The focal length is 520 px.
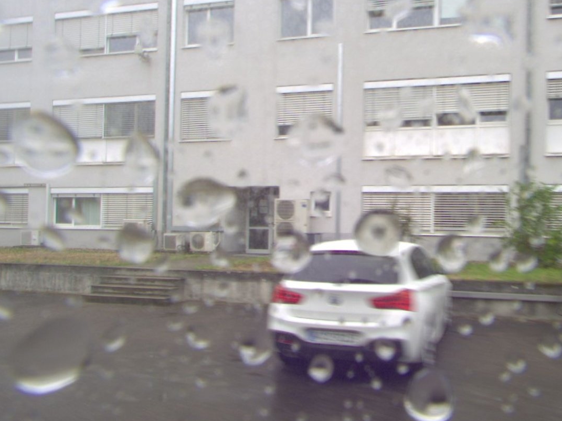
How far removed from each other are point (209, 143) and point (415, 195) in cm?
704

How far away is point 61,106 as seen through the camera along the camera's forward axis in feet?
65.2

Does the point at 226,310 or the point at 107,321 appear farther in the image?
the point at 226,310

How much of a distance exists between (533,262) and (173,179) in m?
11.6

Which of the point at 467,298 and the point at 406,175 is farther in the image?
the point at 406,175

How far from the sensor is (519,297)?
8898mm

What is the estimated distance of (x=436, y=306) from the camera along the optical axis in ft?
20.1

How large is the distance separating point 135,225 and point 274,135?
5.58 m

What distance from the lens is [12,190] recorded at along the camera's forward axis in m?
20.4

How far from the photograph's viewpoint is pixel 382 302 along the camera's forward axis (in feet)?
16.7

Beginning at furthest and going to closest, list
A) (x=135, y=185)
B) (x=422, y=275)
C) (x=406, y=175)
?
(x=135, y=185) → (x=406, y=175) → (x=422, y=275)

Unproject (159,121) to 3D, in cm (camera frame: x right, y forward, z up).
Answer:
(-408, 1827, 292)

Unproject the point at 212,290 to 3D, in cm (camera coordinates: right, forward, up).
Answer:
(-143, 1115, -165)

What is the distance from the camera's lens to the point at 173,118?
18.0 m

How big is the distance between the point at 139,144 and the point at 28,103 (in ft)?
16.2

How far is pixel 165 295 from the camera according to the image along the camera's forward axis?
10806mm

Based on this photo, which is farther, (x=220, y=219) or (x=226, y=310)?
(x=220, y=219)

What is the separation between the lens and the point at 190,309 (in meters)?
10.1

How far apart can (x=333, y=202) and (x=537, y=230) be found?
612cm

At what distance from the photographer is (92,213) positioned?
19.6m

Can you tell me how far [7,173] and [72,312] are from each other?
12.9m

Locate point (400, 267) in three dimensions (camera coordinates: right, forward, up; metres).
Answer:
(1.25, 5.27, -0.57)

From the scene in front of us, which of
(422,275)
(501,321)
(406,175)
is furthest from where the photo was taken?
(406,175)
